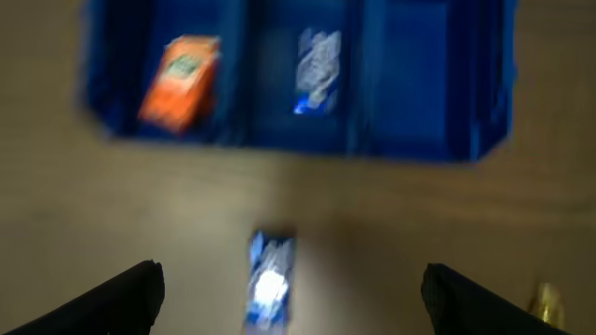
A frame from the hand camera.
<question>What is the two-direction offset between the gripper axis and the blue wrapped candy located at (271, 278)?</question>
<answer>Shift 0.9in to the left and 5.1in down.</answer>
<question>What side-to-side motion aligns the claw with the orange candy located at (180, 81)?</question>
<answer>Maybe 3.8in to the left.</answer>
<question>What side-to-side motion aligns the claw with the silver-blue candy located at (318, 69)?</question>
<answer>Maybe 0.6in to the right.</answer>
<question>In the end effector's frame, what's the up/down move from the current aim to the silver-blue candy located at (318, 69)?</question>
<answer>Nudge it 1.0in up.</answer>
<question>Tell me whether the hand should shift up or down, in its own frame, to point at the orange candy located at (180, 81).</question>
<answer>Move the gripper up.</answer>
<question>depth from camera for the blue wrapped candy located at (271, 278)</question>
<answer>Roughly 10.1in from the viewpoint.</answer>
